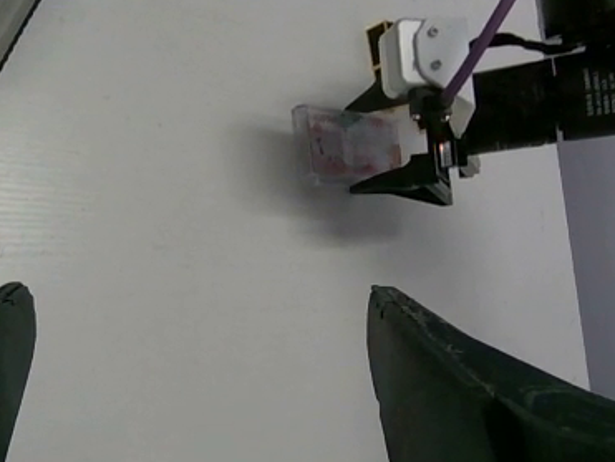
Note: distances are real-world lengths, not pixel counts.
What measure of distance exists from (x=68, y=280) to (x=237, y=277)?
124 mm

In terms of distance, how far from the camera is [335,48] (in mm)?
560

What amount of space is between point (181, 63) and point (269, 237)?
5.46 inches

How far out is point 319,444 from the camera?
1.571ft

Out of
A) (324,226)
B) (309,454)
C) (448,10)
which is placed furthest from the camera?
(448,10)

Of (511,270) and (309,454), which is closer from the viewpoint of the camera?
(309,454)

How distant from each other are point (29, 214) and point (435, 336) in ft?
0.998

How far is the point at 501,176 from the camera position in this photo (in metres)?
0.705

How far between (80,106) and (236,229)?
136mm

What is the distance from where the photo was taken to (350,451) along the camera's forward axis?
499 mm

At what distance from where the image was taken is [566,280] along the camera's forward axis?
2.507 feet

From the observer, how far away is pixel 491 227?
678 millimetres

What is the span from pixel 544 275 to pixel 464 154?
0.340m

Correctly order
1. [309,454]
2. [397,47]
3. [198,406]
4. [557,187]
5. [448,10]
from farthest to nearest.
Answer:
[557,187], [448,10], [309,454], [198,406], [397,47]

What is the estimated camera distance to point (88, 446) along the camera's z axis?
359 millimetres

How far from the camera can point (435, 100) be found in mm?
386

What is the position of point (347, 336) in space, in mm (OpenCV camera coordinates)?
(30, 82, 515)

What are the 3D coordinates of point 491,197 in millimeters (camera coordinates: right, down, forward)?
(184, -34, 686)

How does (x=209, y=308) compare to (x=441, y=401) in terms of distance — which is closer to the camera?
(x=441, y=401)

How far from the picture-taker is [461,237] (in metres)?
0.639

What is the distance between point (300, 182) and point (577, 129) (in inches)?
7.56

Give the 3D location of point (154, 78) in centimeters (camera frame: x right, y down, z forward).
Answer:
(-10.3, -10.3, 42.9)

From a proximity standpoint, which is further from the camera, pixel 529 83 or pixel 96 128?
pixel 529 83
